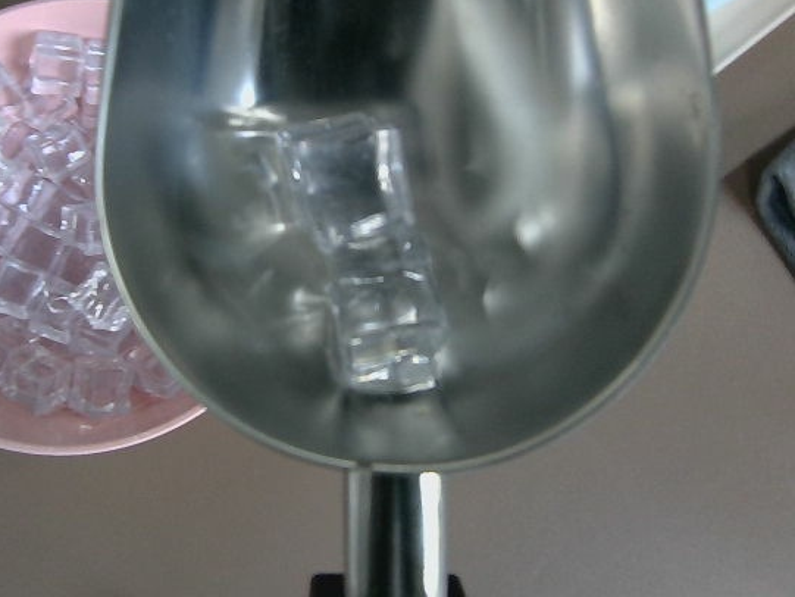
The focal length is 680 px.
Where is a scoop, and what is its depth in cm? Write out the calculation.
Pixel: (516, 31)
Edges: (108, 243), (704, 243)
Apparent size = 704 - 108 = 596 px
True size ≈ 12.1 cm
Depth = focal length * true size / apparent size = 680 * 12.1 / 596 = 13.8 cm
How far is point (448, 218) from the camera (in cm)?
13.8
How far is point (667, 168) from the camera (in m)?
0.14
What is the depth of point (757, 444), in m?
0.39
